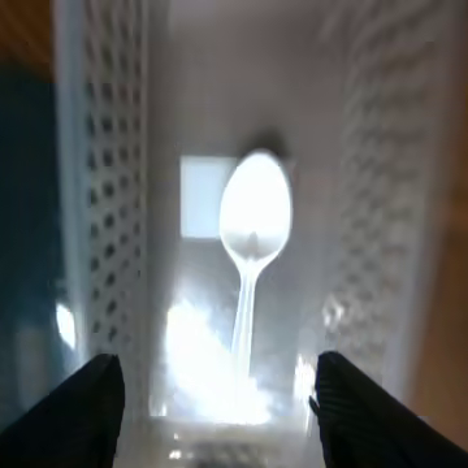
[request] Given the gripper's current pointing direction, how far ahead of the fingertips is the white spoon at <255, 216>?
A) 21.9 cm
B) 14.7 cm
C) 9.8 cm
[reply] B
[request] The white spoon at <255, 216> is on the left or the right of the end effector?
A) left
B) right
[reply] B
